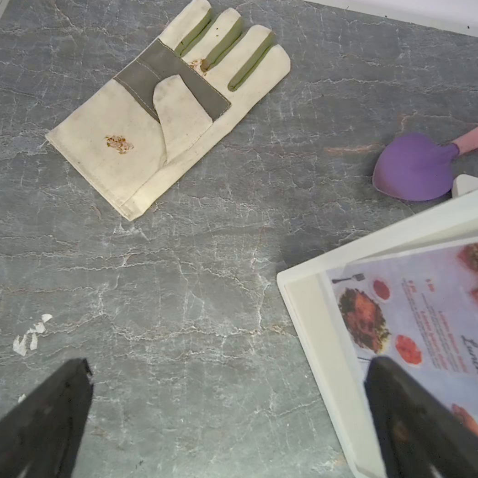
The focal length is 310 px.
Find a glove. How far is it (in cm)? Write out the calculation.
Pixel: (173, 102)
Opposite edges: (87, 180), (249, 28)
Apparent span = √((249 − 87)² + (180 − 28)²) = 222 px
Real span ≈ 24.8 cm
Distance from the camera = focal length × real span / apparent span = 310 × 24.8 / 222 = 34.6 cm
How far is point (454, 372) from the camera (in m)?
0.154
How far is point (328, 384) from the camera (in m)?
0.268
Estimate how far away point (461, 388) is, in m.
0.153
